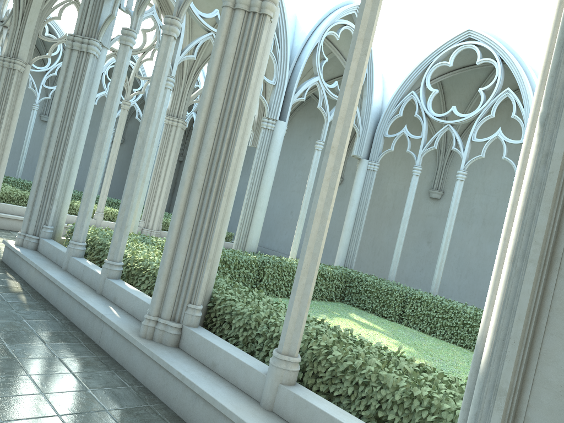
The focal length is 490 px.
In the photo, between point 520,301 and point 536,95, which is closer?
point 520,301

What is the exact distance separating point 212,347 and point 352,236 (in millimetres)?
10008

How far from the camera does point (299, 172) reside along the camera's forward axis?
22289 mm

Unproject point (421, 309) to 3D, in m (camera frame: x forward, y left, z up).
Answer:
(11.31, -3.23, -2.26)

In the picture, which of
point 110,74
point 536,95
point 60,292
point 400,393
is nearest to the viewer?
point 536,95

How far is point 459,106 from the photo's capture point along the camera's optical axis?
1628 cm

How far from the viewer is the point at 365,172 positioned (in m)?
14.1

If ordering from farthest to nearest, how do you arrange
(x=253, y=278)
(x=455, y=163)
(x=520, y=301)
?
(x=455, y=163) → (x=253, y=278) → (x=520, y=301)

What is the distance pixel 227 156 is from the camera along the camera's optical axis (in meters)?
4.93

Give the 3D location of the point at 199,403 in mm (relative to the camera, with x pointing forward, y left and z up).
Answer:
(4022, 683, -1581)

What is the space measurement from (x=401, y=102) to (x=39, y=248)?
1009cm

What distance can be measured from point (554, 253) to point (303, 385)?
250cm

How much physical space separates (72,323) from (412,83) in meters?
11.2

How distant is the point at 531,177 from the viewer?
2.70 m

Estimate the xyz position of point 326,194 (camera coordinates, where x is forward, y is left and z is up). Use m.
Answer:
(3.91, -0.36, 0.13)

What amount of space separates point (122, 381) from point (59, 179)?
4808mm

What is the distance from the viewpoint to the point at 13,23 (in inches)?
462

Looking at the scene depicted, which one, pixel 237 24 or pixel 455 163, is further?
pixel 455 163

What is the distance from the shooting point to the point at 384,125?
46.3 feet

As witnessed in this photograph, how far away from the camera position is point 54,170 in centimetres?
829

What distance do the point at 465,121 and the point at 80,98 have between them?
9.08 m

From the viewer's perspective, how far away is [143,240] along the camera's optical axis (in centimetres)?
860
